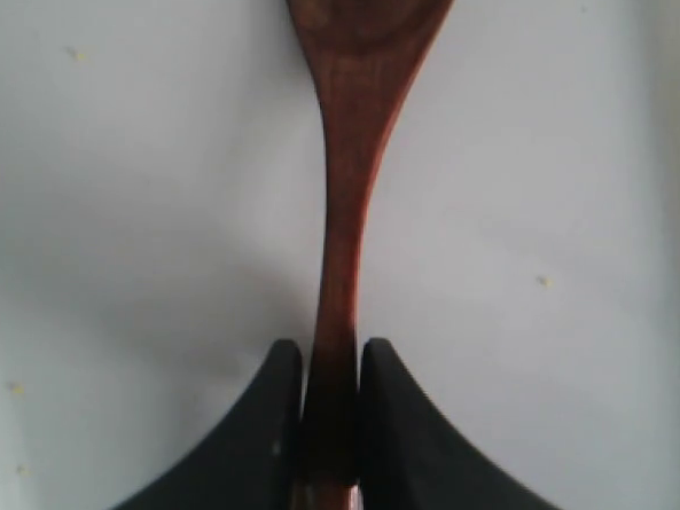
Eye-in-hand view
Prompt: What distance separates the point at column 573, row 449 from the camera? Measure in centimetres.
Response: Close to 14.6 cm.

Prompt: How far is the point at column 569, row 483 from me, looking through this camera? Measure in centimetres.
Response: Maybe 14.7 cm.

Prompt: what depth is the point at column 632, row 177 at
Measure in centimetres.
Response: It's about 13.7 cm away.

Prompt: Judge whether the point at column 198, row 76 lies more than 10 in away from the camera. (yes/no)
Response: no

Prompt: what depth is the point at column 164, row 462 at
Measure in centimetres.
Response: Roughly 13.8 cm.

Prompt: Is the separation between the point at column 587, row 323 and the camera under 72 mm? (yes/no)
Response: no

